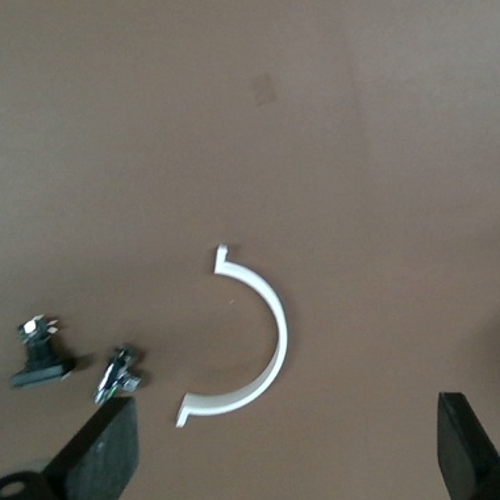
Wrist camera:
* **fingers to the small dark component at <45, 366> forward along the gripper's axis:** 33.2 cm.
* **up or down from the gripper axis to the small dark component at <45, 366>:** Down.
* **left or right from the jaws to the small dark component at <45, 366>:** Left.
